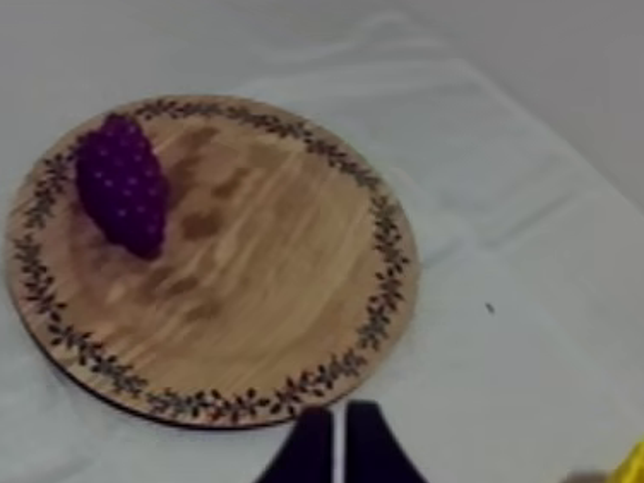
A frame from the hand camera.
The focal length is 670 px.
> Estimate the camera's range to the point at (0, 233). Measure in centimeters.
44.4 cm
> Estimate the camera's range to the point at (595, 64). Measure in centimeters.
63.6 cm
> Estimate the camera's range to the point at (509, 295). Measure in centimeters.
51.9 cm
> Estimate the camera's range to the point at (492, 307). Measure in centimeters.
50.8 cm
